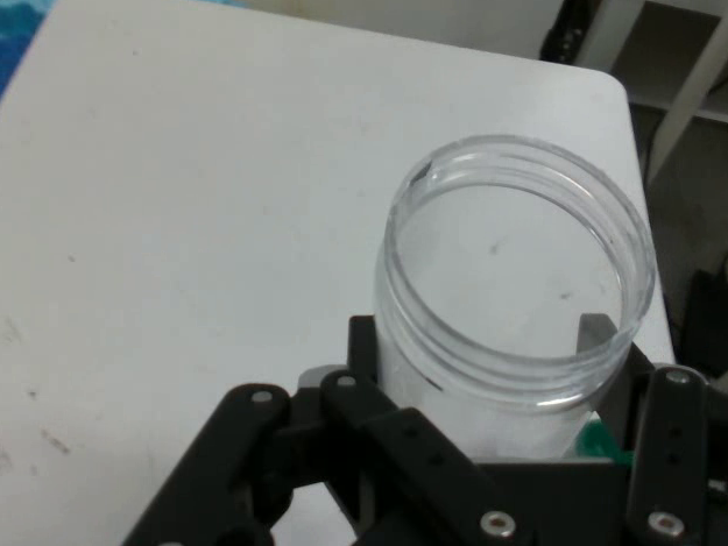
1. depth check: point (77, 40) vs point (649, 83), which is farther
point (649, 83)
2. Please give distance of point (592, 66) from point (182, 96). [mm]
about 780 millimeters
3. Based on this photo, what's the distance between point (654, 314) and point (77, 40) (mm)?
about 593 millimeters
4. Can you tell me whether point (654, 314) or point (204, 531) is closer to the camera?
point (204, 531)
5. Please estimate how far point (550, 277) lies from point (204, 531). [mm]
about 116 millimeters
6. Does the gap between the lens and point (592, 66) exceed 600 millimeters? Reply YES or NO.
YES
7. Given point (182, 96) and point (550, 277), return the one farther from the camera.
point (182, 96)
